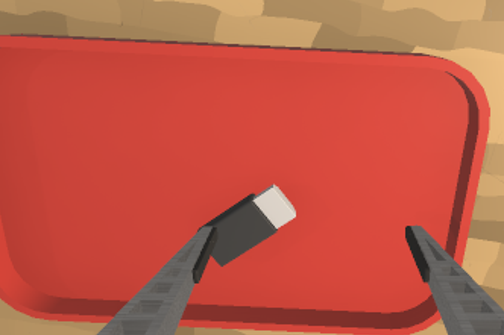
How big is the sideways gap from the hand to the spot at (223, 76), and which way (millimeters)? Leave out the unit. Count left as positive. 44
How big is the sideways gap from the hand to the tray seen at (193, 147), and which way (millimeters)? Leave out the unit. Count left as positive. 62
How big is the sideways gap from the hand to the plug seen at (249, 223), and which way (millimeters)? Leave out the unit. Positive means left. 32
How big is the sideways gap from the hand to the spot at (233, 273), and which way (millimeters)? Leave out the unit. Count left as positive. 46
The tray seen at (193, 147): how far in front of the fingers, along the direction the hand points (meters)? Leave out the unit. 0.044
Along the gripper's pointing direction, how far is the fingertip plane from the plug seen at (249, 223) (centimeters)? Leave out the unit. 3.3
